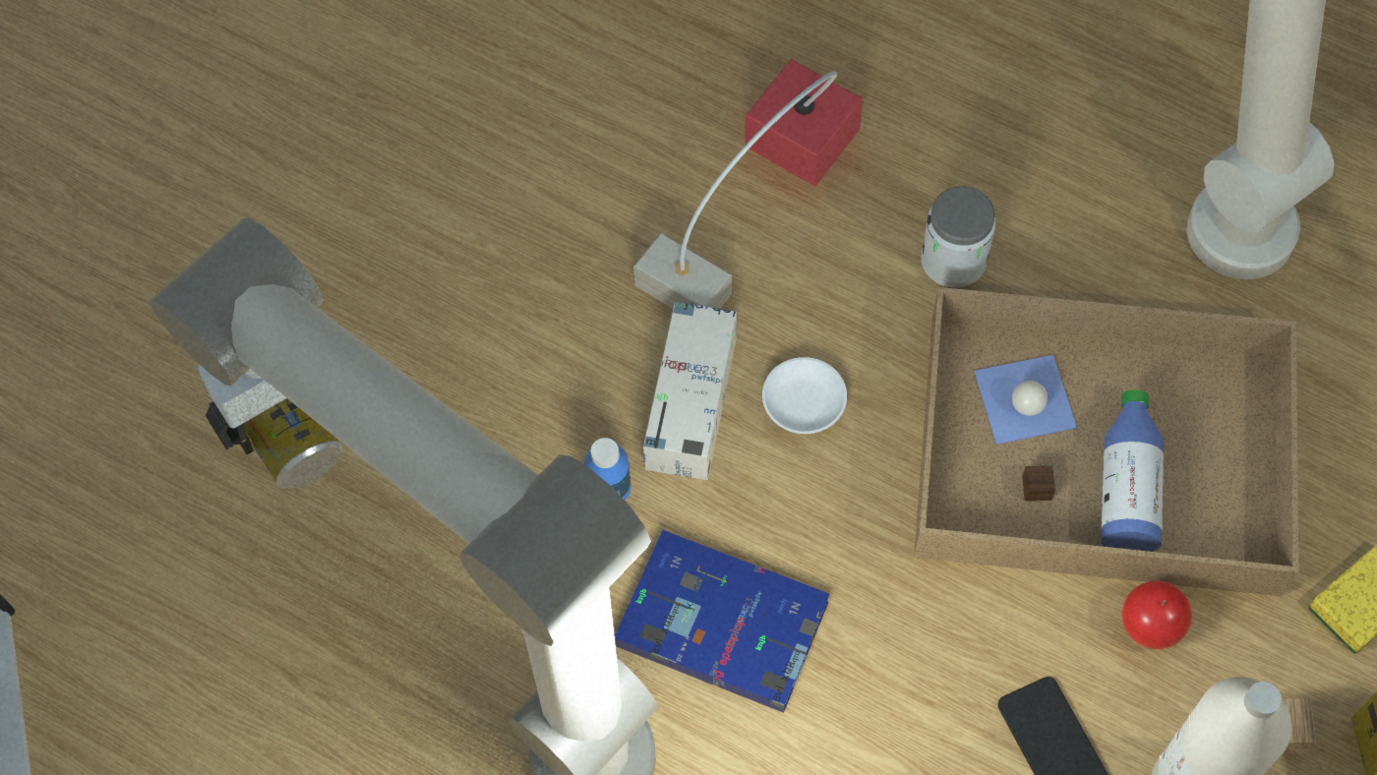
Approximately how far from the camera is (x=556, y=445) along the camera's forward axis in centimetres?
227.9

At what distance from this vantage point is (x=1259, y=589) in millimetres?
2174

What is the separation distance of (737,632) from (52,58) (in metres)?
1.15

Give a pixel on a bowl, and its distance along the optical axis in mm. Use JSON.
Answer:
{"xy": [805, 395], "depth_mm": 2295}

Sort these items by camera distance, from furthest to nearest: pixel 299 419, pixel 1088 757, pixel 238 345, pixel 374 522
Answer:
pixel 374 522
pixel 1088 757
pixel 299 419
pixel 238 345

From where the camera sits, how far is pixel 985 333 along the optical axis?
2.33 meters

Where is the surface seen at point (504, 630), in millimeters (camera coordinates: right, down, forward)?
(-201, 265, 2184)

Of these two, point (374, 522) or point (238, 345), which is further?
point (374, 522)

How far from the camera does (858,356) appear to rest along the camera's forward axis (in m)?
2.32

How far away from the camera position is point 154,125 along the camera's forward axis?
8.123 feet

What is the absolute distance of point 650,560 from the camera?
2187 mm

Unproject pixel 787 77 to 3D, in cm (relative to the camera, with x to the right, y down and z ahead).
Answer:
(11.8, -37.2, 240.4)

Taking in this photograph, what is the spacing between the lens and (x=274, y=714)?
2.15 metres

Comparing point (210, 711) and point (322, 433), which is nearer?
point (322, 433)

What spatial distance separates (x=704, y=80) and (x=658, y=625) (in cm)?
72.1

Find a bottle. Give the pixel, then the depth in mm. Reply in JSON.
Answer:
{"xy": [1133, 478], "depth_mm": 2175}

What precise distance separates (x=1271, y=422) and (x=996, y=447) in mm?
313

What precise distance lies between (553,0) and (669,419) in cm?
64.0

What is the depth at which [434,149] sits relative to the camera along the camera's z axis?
8.049 ft
